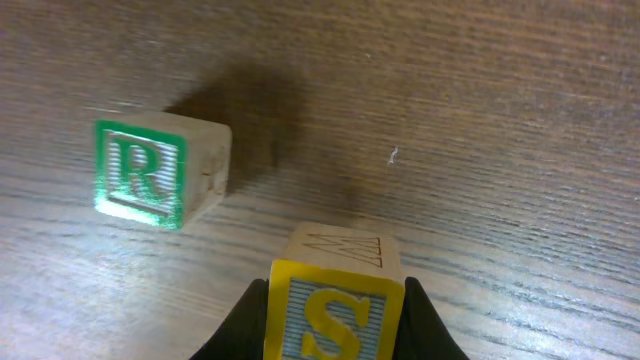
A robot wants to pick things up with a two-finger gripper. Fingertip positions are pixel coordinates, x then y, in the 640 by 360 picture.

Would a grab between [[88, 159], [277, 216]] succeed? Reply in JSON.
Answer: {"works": true}

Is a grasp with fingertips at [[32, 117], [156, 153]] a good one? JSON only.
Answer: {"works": false, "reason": "finger_hits_object"}

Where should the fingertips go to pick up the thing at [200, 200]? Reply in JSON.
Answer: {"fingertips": [[118, 78], [233, 247]]}

